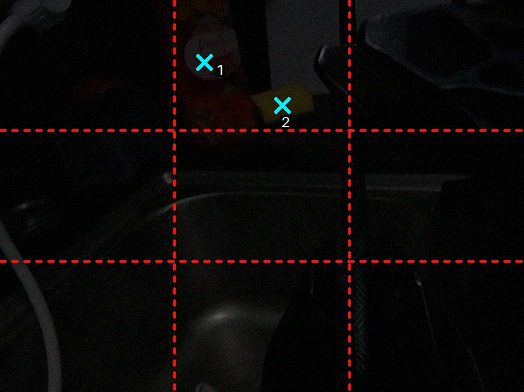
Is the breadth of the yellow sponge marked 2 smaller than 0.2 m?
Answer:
Yes
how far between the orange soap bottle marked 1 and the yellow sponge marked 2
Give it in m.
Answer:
Approx. 0.122 m
